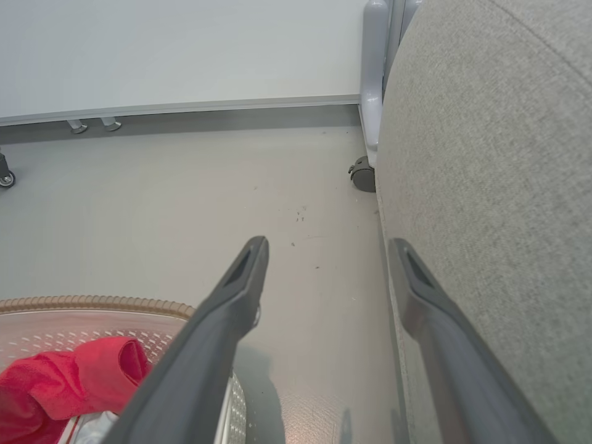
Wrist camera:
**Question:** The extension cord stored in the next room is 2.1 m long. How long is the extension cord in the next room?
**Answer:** The extension cord is 2.1 m long.

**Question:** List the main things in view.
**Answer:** Gripper fingers, basket, red fabric, grey upholstery, white panel, casters, floor

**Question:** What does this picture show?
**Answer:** A two-fingered gripper points down at a pale grey floor, with a basket holding red fabric on the left, a grey upholstered piece on the right and a white panel behind.

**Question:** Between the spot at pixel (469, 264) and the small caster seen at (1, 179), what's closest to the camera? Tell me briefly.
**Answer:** the spot at pixel (469, 264)

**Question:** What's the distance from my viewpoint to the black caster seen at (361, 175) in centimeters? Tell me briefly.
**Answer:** The camera is 50 centimetres from the black caster seen at (361, 175).

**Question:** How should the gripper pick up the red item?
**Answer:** Pinch a loose fold of the fabric and lift it straight up so it clears the basket's rim.

